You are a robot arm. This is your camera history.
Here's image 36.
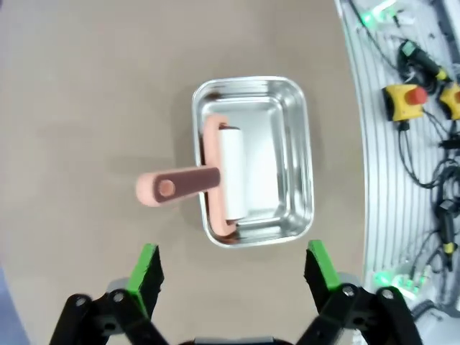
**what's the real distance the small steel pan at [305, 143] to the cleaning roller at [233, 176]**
9.0 centimetres

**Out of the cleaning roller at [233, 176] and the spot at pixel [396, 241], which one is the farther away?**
I think the spot at pixel [396, 241].

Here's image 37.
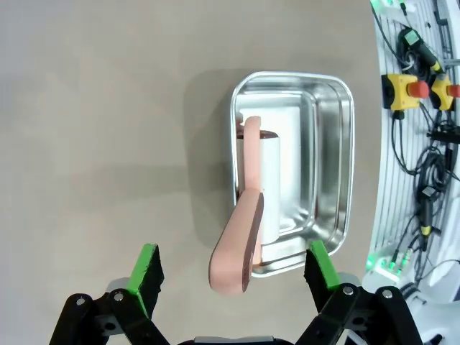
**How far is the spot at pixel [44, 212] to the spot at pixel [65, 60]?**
About 14.6 centimetres apart.

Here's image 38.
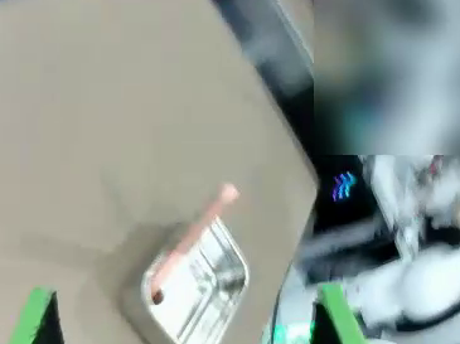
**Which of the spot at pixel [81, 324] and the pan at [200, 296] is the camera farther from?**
The pan at [200, 296] is the farther one.

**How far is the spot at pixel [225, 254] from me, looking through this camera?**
The depth is 62.2 centimetres.

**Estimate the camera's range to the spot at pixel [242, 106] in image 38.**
It's roughly 89.9 centimetres from the lens.

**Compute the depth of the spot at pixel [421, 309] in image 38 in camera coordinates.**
Maybe 84.5 centimetres.

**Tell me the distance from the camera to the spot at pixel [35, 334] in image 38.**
10.7 centimetres, roughly.

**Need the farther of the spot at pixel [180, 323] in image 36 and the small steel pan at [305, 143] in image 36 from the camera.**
The more distant is the spot at pixel [180, 323] in image 36.

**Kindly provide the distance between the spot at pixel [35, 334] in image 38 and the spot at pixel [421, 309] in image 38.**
Close to 89.0 centimetres.

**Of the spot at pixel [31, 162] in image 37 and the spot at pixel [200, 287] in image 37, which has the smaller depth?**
I'd say the spot at pixel [31, 162] in image 37.

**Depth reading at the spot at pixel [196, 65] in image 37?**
23.0 centimetres.

